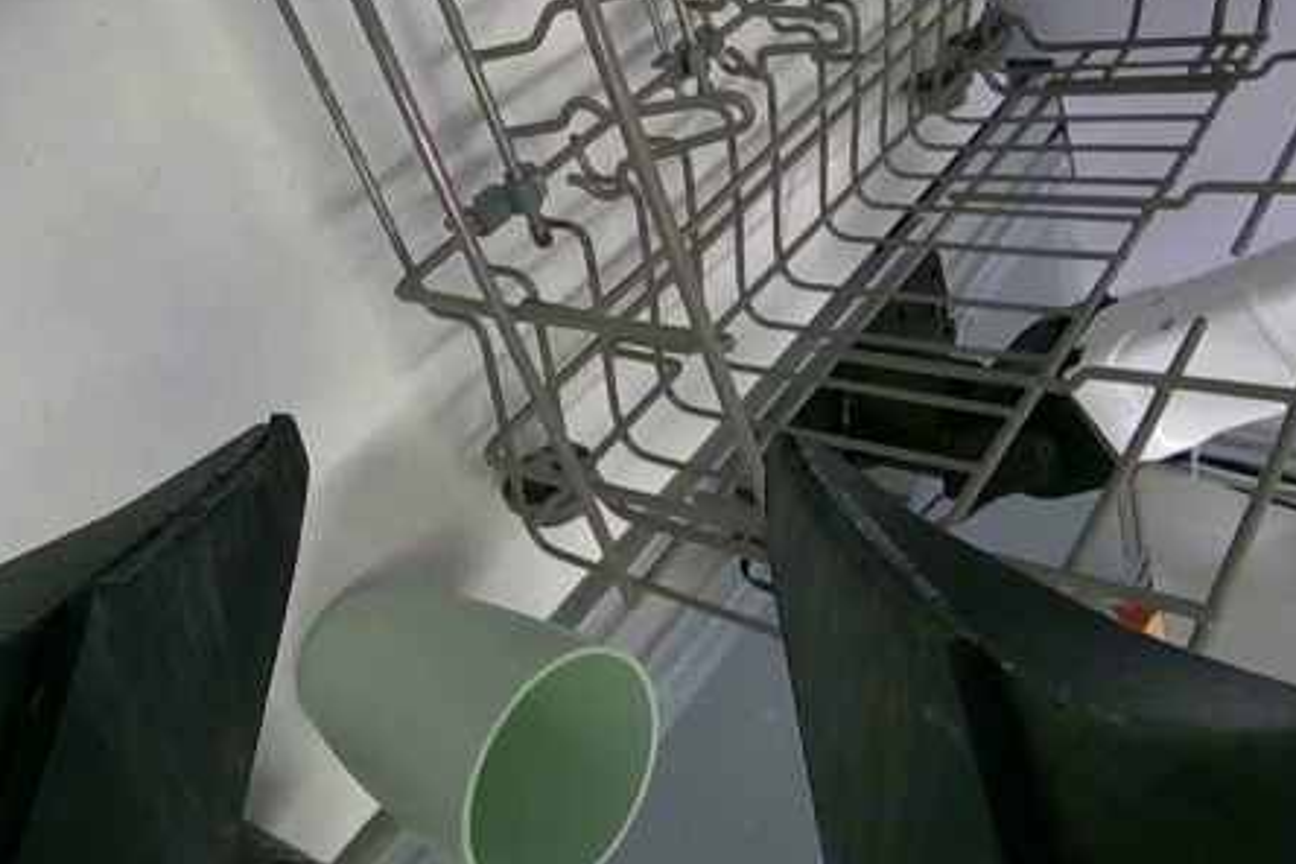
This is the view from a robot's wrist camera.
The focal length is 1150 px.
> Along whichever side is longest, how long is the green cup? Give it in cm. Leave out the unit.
11.8
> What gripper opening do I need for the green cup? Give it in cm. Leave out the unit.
7.1
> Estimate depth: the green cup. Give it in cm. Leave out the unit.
31.1
